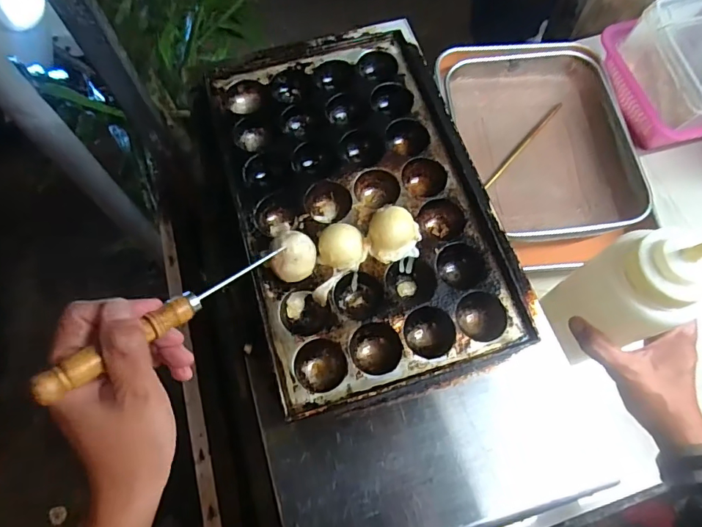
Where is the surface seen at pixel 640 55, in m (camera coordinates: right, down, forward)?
(0.420, -0.302, 0.666)

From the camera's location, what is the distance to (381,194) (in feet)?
1.380

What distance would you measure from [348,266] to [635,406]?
26.4 centimetres

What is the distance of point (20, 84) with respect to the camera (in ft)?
1.833

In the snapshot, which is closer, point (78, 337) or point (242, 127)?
point (78, 337)

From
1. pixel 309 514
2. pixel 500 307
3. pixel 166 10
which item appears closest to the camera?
pixel 309 514

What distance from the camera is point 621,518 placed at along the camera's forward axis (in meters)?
1.041

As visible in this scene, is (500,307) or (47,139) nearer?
(500,307)

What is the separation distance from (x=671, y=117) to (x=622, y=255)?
0.435 metres

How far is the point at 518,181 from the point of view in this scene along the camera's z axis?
2.052ft

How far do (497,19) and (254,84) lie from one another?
0.850 meters

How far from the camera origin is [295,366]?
0.353 metres

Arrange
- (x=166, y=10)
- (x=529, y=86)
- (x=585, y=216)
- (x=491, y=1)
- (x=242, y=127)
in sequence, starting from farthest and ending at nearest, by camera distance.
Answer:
(x=491, y=1) > (x=166, y=10) > (x=529, y=86) > (x=585, y=216) > (x=242, y=127)

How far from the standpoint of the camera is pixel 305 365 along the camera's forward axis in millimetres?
364

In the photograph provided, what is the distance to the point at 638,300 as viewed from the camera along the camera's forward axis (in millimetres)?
335

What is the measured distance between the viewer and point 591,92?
65.2 centimetres

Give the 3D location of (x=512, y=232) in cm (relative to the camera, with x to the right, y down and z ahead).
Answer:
(20.7, -4.0, 58.8)

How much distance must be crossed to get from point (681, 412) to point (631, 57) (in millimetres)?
544

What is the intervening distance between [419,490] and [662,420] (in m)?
0.204

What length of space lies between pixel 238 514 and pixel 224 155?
1.197 ft

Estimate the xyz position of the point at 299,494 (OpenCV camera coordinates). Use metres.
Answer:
(-0.036, 0.164, 0.325)

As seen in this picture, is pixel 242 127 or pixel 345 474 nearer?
pixel 345 474

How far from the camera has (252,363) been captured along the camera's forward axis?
359 millimetres
